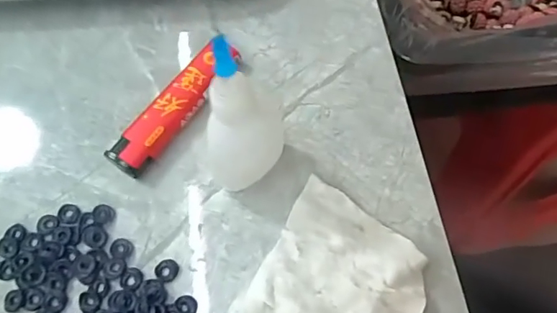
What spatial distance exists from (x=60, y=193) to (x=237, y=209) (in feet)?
0.263

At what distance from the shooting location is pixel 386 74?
0.237m

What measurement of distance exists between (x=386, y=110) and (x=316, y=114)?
0.034m

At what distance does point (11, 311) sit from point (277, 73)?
156 millimetres

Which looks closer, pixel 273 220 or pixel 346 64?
pixel 273 220

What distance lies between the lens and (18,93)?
239 millimetres

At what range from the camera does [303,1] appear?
0.257 m

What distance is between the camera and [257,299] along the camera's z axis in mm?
188

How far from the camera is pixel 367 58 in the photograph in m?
0.242

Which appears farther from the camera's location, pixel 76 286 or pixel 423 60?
pixel 423 60

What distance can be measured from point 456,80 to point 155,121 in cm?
30.9

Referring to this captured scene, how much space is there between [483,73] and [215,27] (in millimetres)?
273

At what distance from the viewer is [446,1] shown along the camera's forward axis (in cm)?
54.2

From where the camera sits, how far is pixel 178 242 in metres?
0.204

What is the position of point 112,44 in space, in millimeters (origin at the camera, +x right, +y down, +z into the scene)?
(-86, -58, 250)

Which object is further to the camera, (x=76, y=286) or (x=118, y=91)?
(x=118, y=91)

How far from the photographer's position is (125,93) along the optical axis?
0.236 m

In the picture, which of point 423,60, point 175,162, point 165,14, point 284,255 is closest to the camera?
point 284,255

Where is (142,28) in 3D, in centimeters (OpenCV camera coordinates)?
(-7.2, -6.8, 25.4)

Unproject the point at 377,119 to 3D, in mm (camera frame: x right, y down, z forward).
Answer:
(47, -17, 227)

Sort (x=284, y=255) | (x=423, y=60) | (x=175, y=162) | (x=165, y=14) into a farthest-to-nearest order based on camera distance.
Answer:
(x=423, y=60), (x=165, y=14), (x=175, y=162), (x=284, y=255)

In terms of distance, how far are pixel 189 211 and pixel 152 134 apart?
38 millimetres

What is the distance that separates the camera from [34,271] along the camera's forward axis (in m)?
0.197
